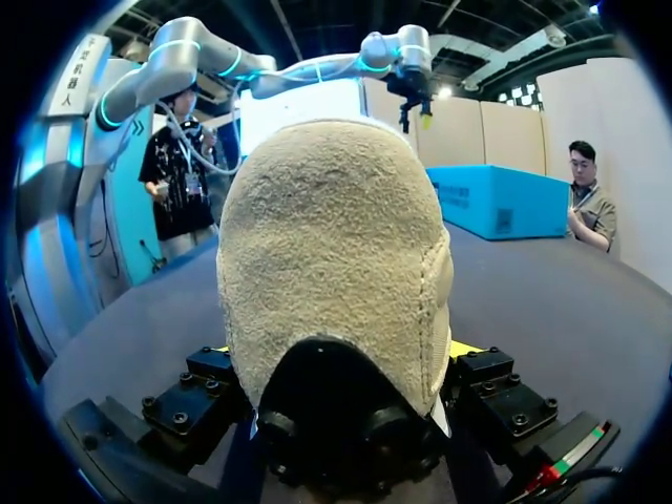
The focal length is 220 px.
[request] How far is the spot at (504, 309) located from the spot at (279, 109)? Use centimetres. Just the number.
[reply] 199.2
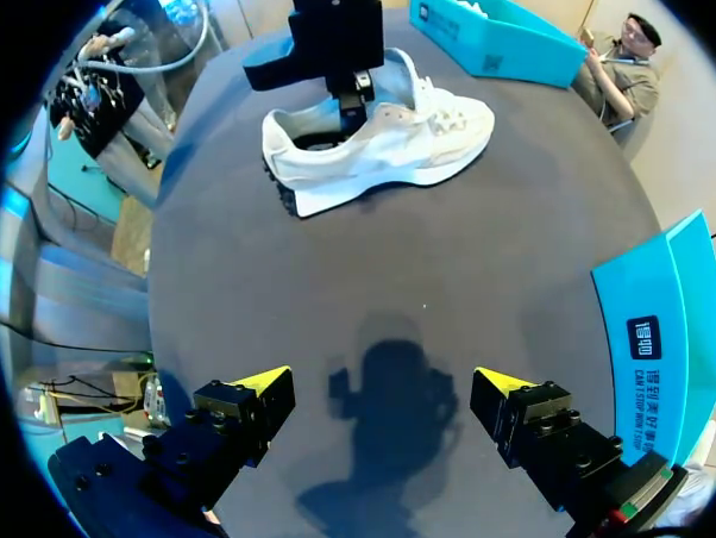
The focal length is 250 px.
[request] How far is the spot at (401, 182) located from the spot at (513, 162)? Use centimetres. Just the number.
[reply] 17.1
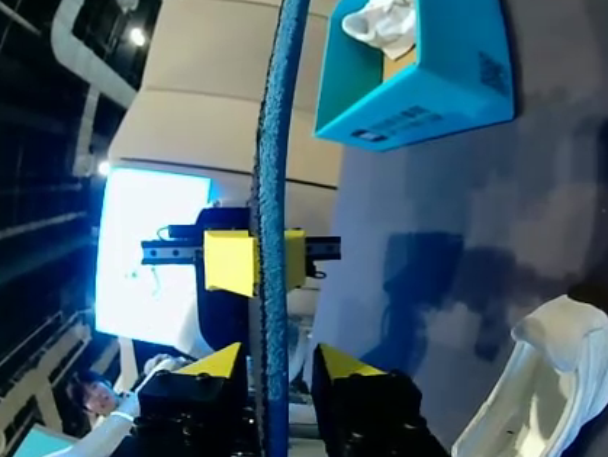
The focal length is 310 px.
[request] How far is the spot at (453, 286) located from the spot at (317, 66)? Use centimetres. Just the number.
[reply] 215.8
